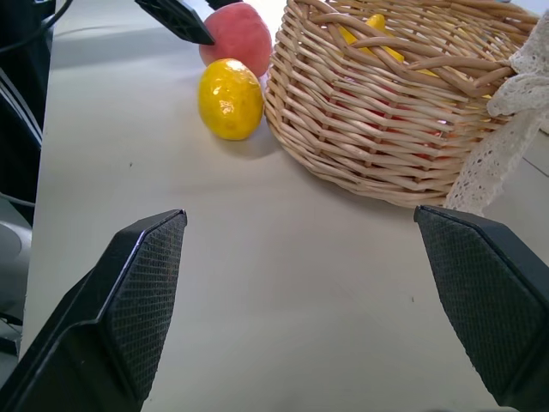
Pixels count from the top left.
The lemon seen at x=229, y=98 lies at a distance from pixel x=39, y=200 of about 14.6 centimeters.
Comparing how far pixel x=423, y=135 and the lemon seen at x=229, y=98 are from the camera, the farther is the lemon seen at x=229, y=98.
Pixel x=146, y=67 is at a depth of 35.0 centimeters.
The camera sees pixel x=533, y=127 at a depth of 17.7 centimeters.
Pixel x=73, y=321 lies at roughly 5.5 centimeters from the camera.
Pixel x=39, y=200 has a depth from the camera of 21.7 centimeters.
